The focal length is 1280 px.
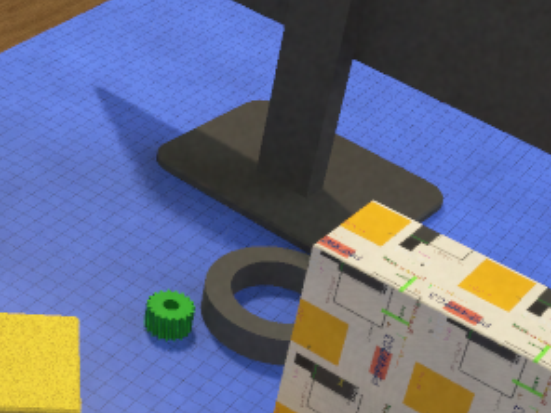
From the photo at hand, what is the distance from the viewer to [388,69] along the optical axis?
104.4cm

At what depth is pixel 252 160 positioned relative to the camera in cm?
114.6

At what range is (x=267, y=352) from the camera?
3.046 feet

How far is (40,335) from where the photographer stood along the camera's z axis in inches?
34.02

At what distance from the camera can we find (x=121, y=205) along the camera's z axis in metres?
1.070

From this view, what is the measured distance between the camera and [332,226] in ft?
3.547
